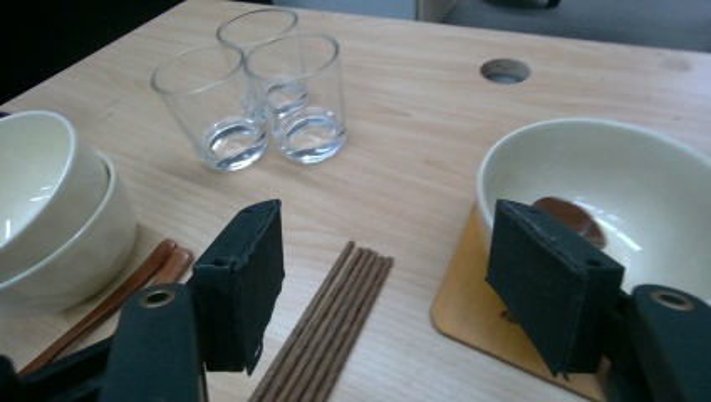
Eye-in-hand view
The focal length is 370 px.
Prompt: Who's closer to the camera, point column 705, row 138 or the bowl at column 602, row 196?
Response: The bowl at column 602, row 196

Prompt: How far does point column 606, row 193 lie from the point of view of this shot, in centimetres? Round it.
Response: ~22 cm

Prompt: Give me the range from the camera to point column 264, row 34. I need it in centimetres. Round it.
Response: ~34 cm

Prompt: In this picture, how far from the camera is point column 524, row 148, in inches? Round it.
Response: ~9 in

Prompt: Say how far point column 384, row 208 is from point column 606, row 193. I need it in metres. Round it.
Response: ~0.14 m

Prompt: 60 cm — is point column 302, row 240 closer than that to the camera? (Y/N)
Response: Y

